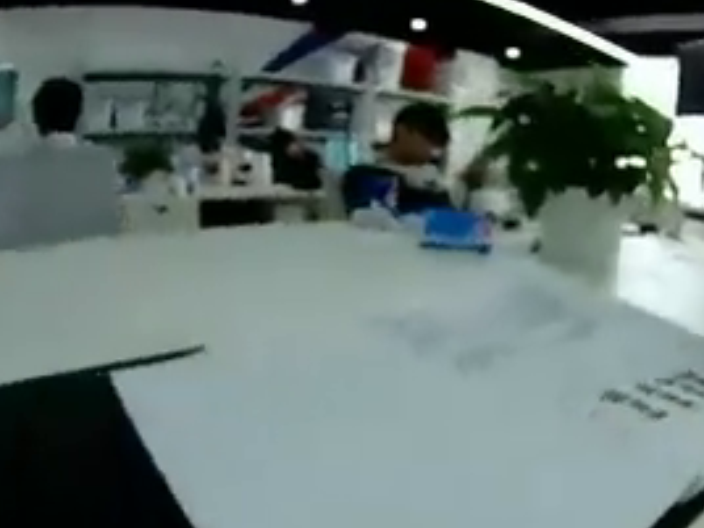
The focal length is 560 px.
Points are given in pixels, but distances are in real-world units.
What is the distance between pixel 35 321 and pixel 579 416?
47.3cm

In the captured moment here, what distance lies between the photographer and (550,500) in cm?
19.9

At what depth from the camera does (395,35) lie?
5.879 m

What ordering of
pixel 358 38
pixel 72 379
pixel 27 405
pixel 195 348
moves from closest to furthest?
pixel 27 405 → pixel 72 379 → pixel 195 348 → pixel 358 38

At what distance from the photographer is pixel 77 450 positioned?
0.798 ft

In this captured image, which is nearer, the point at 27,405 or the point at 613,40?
the point at 27,405

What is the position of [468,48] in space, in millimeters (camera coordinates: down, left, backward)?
(-2639, -1287, -6278)

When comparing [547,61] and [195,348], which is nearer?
[195,348]

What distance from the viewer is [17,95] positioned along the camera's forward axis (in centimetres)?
273.6

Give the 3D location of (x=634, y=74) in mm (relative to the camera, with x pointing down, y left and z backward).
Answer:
(-2221, -2964, -5341)

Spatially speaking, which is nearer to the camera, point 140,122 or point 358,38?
point 140,122

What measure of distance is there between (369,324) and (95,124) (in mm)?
4942

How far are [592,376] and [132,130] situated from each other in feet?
16.887

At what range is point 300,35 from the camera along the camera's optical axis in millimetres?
5631

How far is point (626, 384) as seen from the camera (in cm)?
30.8

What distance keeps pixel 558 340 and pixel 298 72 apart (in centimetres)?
545.9

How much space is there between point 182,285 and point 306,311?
19.4cm

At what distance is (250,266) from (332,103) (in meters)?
4.464

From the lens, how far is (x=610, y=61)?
220.33 inches

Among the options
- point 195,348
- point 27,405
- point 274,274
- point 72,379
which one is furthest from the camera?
point 274,274

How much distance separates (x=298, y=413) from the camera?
0.290m

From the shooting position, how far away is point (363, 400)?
0.304m

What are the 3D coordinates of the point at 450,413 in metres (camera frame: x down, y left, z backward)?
(0.078, -0.051, -0.282)
